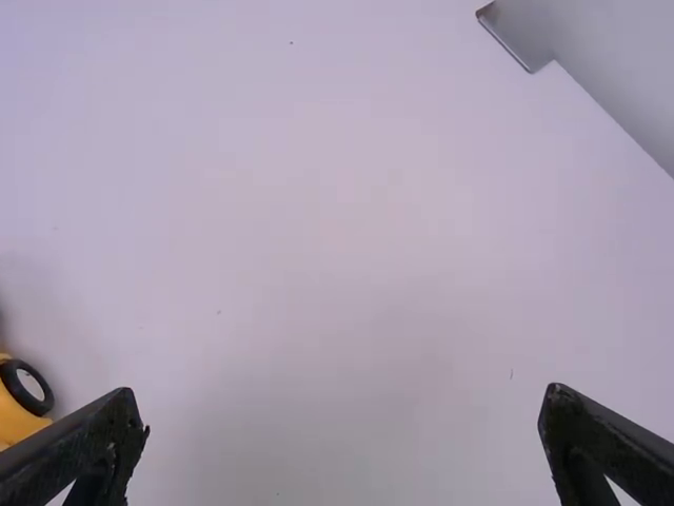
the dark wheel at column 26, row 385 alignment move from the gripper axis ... left 12.8 centimetres / down 4.7 centimetres
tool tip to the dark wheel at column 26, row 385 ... 14.8 centimetres
